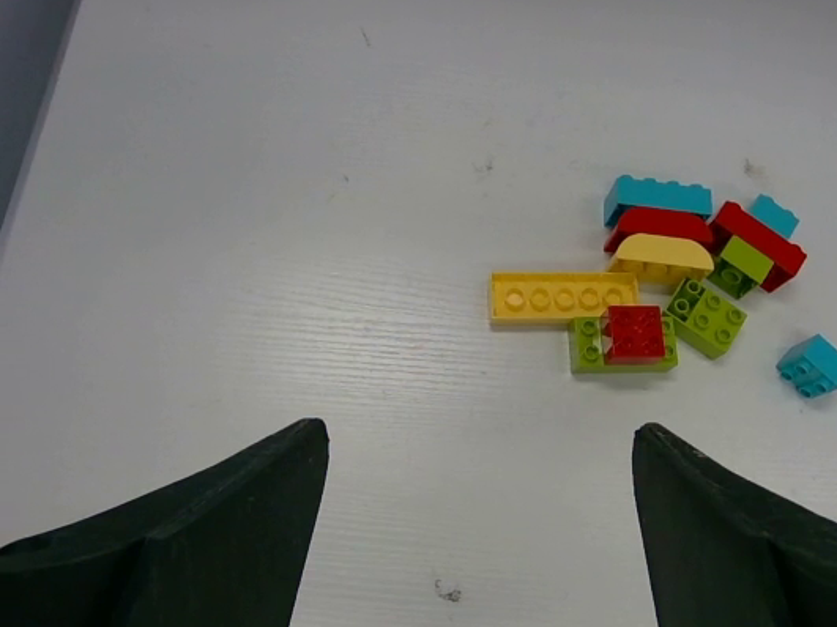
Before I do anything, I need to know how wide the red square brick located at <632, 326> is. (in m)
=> The red square brick located at <632, 326>: about 0.034 meters.
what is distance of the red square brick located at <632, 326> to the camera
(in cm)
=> Roughly 35.5 centimeters.
